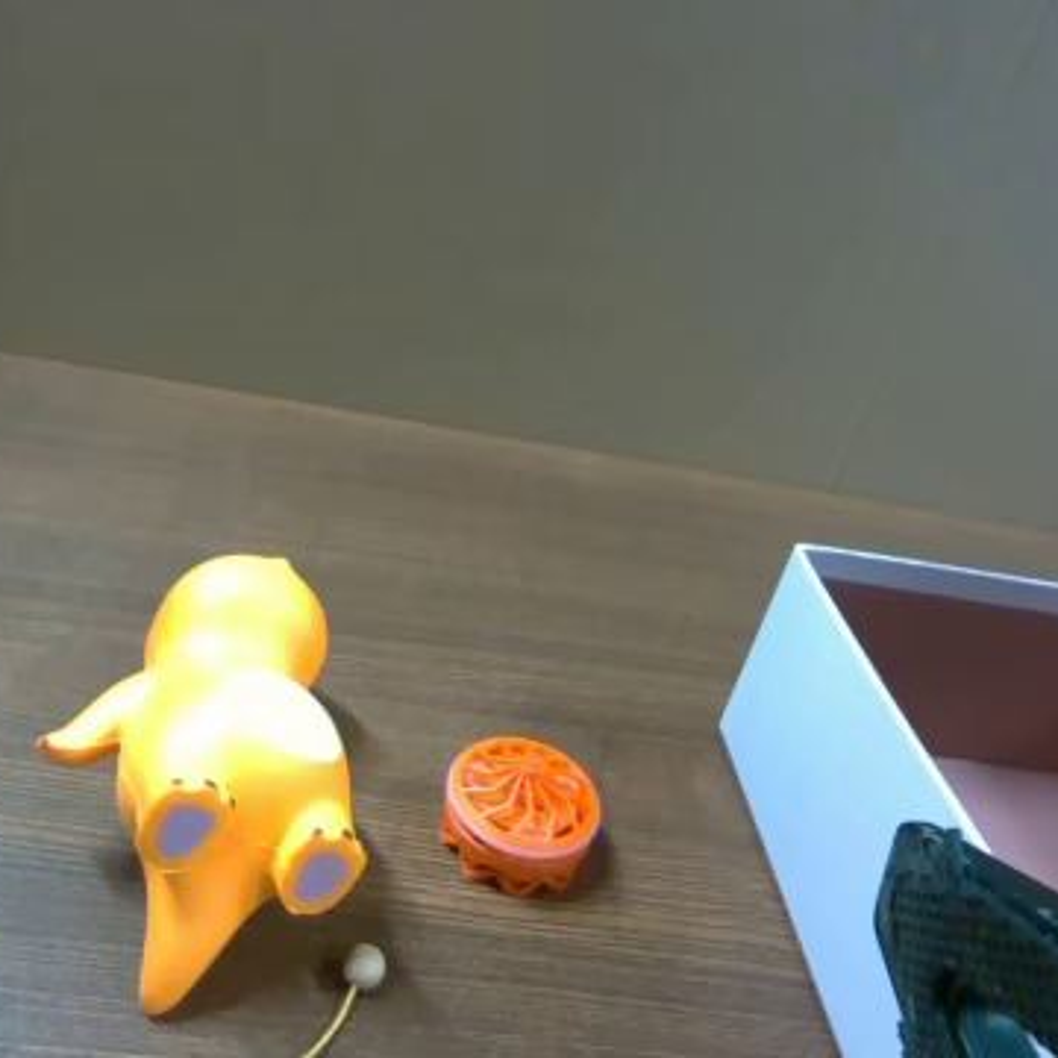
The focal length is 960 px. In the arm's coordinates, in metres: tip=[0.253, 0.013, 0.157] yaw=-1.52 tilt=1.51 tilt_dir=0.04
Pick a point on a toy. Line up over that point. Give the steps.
Toy: pixel (233, 768)
Going straight down, the gripper lands: below the image
Error right in the image ≈ -0.032 m
Error up in the image ≈ 0.116 m
Image right, in the arm's axes = (cos(yaw), sin(yaw)) = (cos(-1.52), sin(-1.52)) = (0.051, -0.999)
Image up, in the arm's axes = (-sin(yaw), cos(yaw)) = (0.999, 0.051)
Move = error right · image right + error up · image up = -0.032 · (0.051, -0.999) + 0.116 · (0.999, 0.051) = (0.114, 0.038) m
Goal = tip + move = (0.253, 0.013) + (0.114, 0.038) = (0.367, 0.051) m
Distance to move = √(0.114² + 0.038²) = 0.120 m
Lined up before moving (within 0.02 m)? 0.120 ≥ 0.02, so no
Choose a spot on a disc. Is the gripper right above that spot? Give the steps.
Disc: pixel (521, 815)
Going straight down, the gripper lands: below the image
Error right in the image ≈ 0.057 m
Error up in the image ≈ 0.155 m
Image right, in the arm's axes = (cos(yaw), sin(yaw)) = (cos(-1.52), sin(-1.52)) = (0.051, -0.999)
Image up, in the arm's axes = (-sin(yaw), cos(yaw)) = (0.999, 0.051)
Move = error right · image right + error up · image up = 0.057 · (0.051, -0.999) + 0.155 · (0.999, 0.051) = (0.158, -0.049) m
Goal = tip + move = (0.253, 0.013) + (0.158, -0.049) = (0.411, -0.036) m
Distance to move = √(0.158² + (-0.049)²) = 0.165 m
Lined up (within 0.02 m)? 0.165 ≥ 0.02, so no
